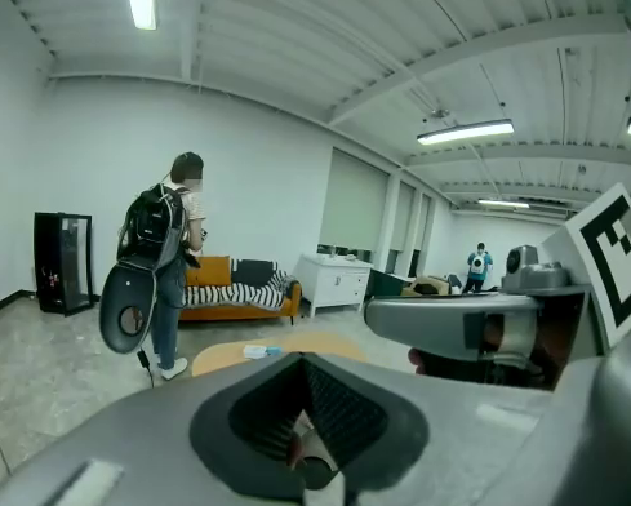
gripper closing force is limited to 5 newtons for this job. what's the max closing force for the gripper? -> the closing force is capped at 5 newtons.
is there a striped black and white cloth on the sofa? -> yes, there is
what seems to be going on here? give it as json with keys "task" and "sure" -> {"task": "people with backpacks and hand-held gear seem to be recording or testing in a room", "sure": false}
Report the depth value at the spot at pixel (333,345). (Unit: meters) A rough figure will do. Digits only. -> 1.2
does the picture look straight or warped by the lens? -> it looks warped, with the ceiling lines bending like a wide fisheye shot.
